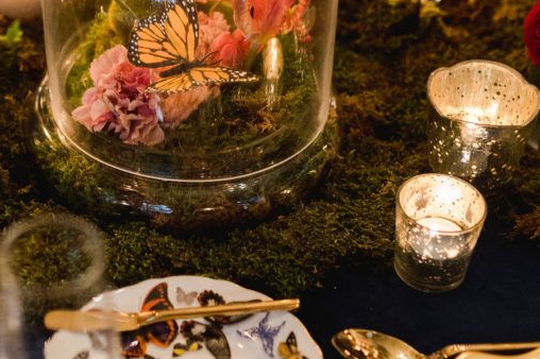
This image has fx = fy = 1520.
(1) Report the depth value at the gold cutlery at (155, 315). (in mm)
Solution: 947 mm
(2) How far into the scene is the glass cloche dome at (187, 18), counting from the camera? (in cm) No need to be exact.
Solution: 100 cm
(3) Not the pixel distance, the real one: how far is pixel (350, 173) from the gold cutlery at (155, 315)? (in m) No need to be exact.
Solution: 0.21 m
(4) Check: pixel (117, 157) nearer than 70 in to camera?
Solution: yes
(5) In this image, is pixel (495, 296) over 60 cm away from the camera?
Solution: yes
